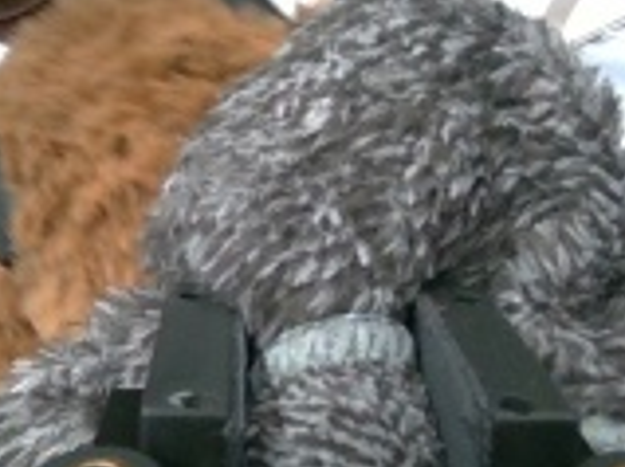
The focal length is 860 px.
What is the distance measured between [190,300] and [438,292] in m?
0.028

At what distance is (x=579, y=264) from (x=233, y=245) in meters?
0.043

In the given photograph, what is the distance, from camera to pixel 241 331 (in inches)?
3.60

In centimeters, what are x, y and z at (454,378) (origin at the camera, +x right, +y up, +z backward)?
(1.4, -1.4, -8.4)

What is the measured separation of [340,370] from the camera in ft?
0.293

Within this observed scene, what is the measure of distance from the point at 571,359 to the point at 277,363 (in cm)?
3.4

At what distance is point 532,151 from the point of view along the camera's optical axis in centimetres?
10.4

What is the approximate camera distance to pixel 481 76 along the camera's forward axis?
0.337 ft

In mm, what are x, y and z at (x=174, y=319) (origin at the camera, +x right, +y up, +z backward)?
(-15, -10, -93)

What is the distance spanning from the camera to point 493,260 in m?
0.106

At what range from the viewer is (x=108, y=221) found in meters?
0.150

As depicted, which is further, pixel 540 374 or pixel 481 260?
pixel 481 260

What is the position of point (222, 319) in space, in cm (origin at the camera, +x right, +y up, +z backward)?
(-1.0, -0.9, -9.2)

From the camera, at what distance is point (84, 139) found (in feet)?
0.515

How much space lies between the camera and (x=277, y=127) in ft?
0.326

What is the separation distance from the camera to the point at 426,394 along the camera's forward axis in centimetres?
9.2

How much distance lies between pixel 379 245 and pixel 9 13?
0.593ft

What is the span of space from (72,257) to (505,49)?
0.283 feet

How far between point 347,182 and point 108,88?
0.080m

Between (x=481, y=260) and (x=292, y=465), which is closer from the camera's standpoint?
(x=292, y=465)
